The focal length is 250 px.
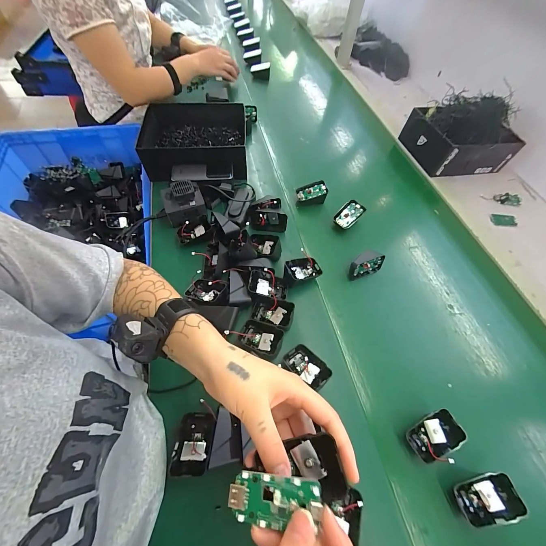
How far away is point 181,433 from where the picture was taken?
0.33m

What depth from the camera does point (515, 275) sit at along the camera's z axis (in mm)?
532

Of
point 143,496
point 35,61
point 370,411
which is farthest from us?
point 35,61

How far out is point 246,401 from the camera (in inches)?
8.19

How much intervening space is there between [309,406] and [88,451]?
0.592 ft

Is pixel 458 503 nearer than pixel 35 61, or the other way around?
pixel 458 503

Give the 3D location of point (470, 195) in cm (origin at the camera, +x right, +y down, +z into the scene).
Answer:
(51.5, -20.3, 66.2)

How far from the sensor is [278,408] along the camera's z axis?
242 mm

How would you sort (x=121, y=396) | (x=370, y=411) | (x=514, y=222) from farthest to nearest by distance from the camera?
(x=514, y=222)
(x=370, y=411)
(x=121, y=396)

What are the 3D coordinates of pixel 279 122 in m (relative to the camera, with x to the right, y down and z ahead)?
(0.029, -0.646, 1.088)

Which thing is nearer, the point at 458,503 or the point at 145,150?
the point at 458,503

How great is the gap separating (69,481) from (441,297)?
1.890ft

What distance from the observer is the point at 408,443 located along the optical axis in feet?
1.17

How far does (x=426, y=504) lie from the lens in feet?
1.09

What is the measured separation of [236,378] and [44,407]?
0.14m

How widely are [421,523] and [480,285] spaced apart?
1.391ft

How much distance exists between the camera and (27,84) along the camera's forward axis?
1.14 m

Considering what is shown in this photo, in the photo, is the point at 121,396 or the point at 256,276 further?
the point at 256,276

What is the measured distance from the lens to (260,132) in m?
0.74

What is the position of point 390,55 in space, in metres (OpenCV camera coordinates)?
(0.476, -0.881, 1.028)

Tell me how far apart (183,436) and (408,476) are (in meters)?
0.31

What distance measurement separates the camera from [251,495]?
182 millimetres

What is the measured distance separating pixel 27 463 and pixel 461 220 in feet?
2.61
